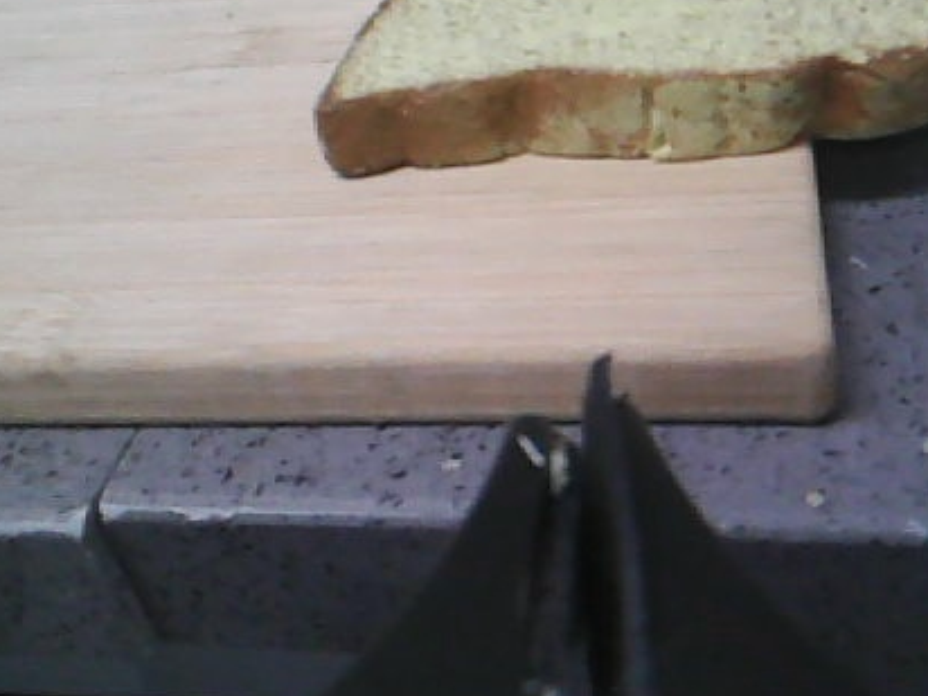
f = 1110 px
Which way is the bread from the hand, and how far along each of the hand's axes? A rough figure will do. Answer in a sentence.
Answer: The fingertips need to go 3 centimetres right, 2 centimetres up and 14 centimetres forward.
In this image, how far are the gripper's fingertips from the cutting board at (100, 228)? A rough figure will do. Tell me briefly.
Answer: I'd put it at 16 centimetres.
